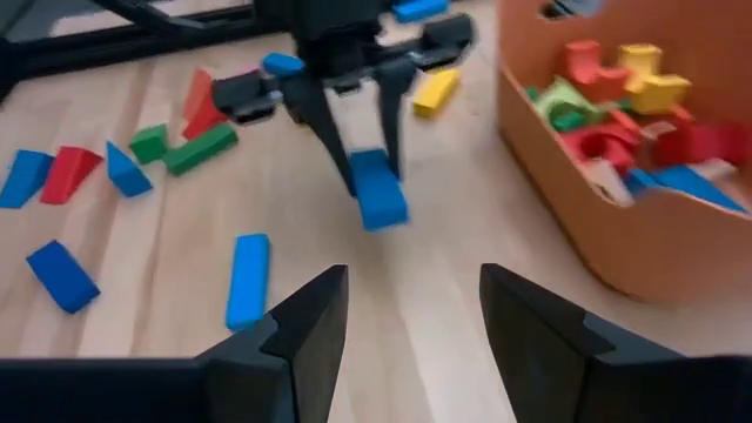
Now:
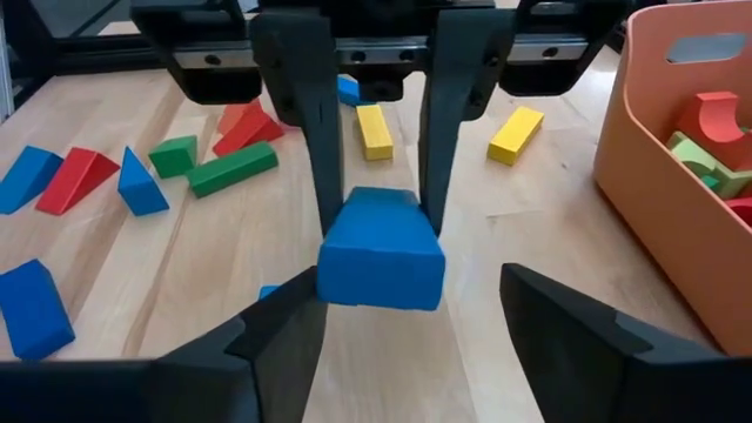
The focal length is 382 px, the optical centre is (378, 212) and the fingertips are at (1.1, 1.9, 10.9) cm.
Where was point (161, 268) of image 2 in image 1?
[157, 234]
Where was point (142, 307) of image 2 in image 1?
[147, 263]
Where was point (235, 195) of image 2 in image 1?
[207, 170]
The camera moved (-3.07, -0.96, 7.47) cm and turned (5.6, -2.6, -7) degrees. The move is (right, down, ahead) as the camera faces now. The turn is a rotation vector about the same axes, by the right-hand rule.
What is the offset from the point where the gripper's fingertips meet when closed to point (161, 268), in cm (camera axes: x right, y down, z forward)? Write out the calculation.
Same point in image 1: (157, 234)
Lens distortion: small
Without the rotation = (157, 234) rotated by (-5.6, 2.6, 7) degrees = (175, 245)
Disparity in y = 245 − 268 = -23 px
Pixels from centre = 245 − 212 = 33 px
Depth = (focal length × move down − pixels from centre × move ahead) / disparity = (382 × (-0.96) − 33 × 7.47) / (-23) = (-366.72 − 246.51) / (-23) = -613.23 / (-23) = 26.7 cm
Right of the camera = (x − centre x) × depth / focal length = (161 − 378) × 26.7 / 382 = -15.2 cm
Down from the camera = (y − centre y) × depth / focal length = (268 − 212) × 26.7 / 382 = 3.9 cm
Offset = (right, down, depth) − fingertips = (-15.2, 3.9, 26.7) − (1.1, 1.9, 10.9) = (-16.3, 2.0, 15.8) cm
Between the fingers? no
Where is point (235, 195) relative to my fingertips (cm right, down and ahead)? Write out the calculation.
Same point in image 1: (207, 170)
Lens distortion: small
Without the rotation = (207, 170) rotated by (-5.6, 2.6, 7) degrees = (233, 189)
Disparity in y = 189 − 195 = -6 px, too small to triangulate
Depth ≈ 31.5 cm
Right of the camera = (x − centre x) × depth / focal length = (235 − 378) × 31.5 / 382 = -11.8 cm
Down from the camera = (y − centre y) × depth / focal length = (195 − 212) × 31.5 / 382 = -1.4 cm
Offset = (right, down, depth) − fingertips = (-11.8, -1.4, 31.5) − (1.1, 1.9, 10.9) = (-12.9, -3.3, 20.6) cm
Between the fingers? no
